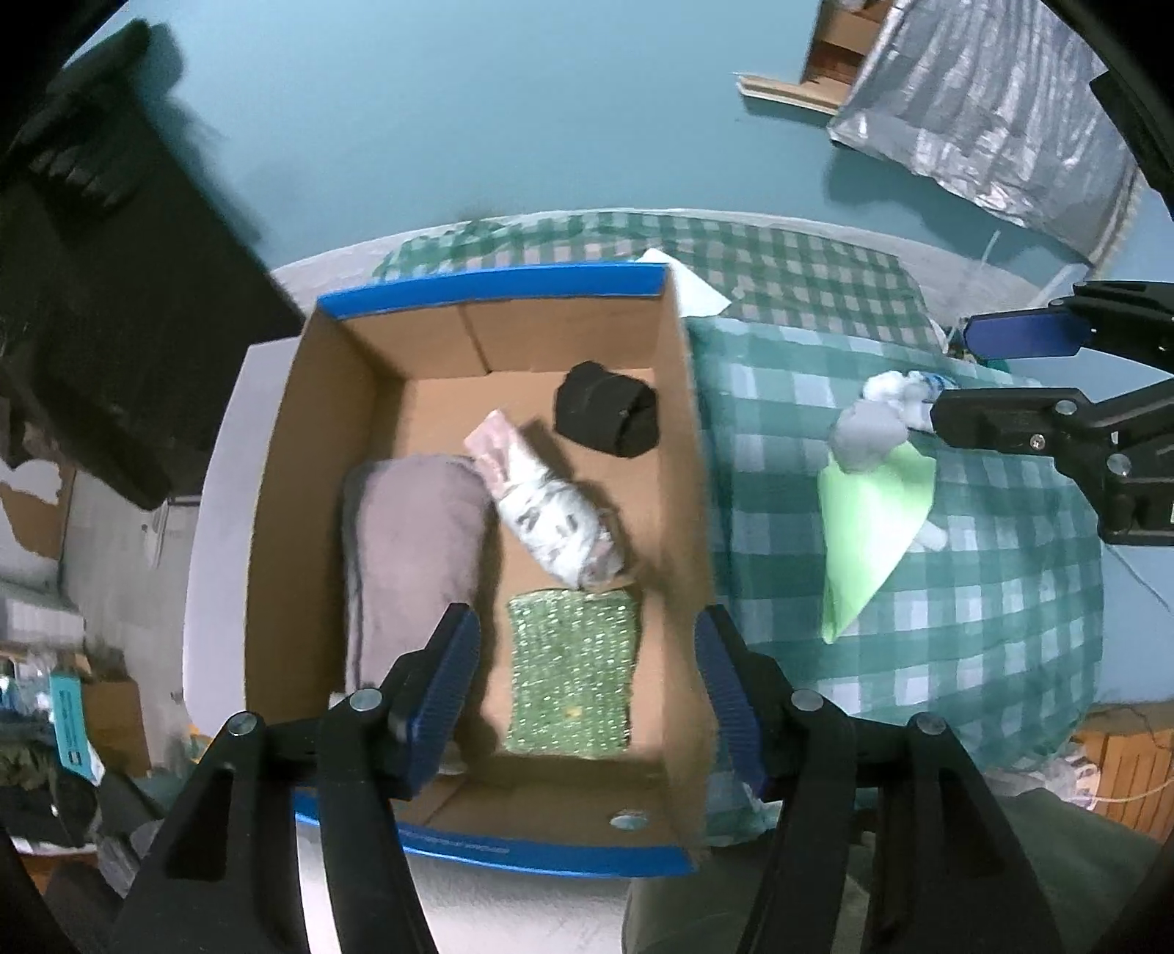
Suppose the photo fades out column by column, beginning on the right. Is the open cardboard box located at (316, 470) gone before the middle of the picture?
no
For someone standing behind the camera and looking the same way, is the open cardboard box located at (316, 470) to their right or left?
left
